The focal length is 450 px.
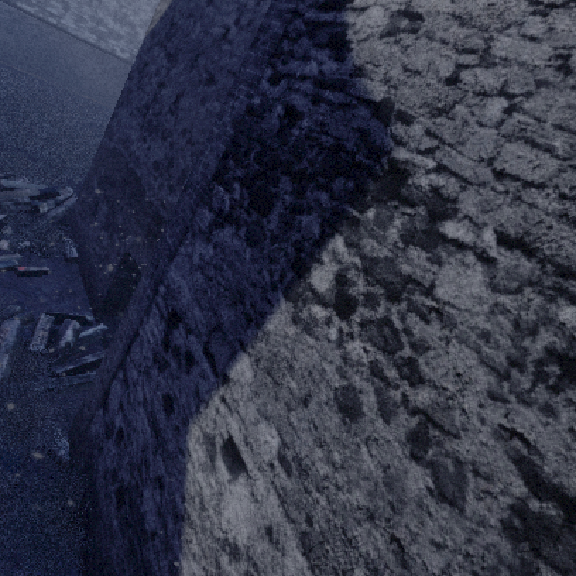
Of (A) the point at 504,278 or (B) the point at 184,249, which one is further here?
(B) the point at 184,249

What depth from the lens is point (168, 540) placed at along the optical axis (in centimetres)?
337

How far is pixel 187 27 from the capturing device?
6880 mm

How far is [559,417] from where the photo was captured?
164cm

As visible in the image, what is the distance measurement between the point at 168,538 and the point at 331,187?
267 cm

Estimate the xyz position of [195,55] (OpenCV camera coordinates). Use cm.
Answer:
(-138, -349, 638)

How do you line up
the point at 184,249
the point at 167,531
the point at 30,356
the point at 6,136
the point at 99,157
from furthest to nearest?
the point at 6,136, the point at 99,157, the point at 30,356, the point at 184,249, the point at 167,531

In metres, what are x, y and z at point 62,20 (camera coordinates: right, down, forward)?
(-12.13, -14.43, 22.72)

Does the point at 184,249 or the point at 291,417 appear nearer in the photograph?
the point at 291,417

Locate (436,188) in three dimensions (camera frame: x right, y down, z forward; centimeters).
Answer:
(72, -49, 215)

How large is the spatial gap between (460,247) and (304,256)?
104 cm

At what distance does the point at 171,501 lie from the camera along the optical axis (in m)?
3.43

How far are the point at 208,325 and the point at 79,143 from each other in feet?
45.1

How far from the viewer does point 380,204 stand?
7.88 ft

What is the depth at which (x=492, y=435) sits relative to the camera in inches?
71.2

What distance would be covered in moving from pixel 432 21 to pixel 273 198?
1.48m

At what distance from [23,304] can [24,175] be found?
16.0 feet

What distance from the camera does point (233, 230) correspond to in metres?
3.48

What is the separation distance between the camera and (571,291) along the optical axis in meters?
1.66

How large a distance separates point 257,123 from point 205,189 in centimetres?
81

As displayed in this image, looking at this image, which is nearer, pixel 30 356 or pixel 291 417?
pixel 291 417

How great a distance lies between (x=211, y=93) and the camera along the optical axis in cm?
578

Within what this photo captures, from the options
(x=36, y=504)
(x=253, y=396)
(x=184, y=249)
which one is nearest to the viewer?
(x=253, y=396)
